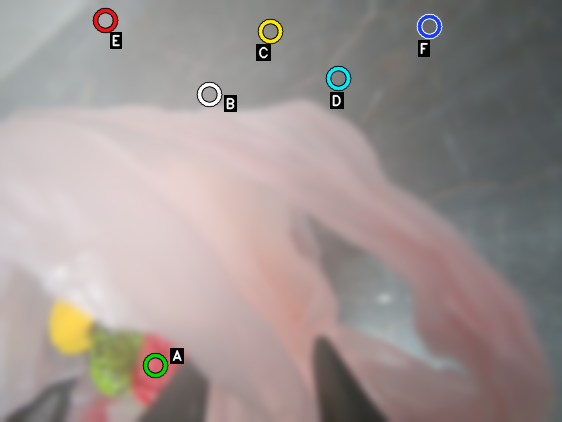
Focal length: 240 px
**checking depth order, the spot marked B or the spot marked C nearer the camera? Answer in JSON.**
{"value": "spot marked C"}

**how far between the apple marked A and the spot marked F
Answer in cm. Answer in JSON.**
{"value_cm": 24.3}

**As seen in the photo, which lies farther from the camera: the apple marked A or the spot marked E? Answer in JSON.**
{"value": "spot marked E"}

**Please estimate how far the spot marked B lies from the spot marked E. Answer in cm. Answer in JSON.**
{"value_cm": 15.0}

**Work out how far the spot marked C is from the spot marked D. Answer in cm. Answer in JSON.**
{"value_cm": 5.7}

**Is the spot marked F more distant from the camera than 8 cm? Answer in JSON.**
{"value": true}

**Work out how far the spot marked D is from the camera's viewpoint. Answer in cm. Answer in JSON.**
{"value_cm": 14.6}

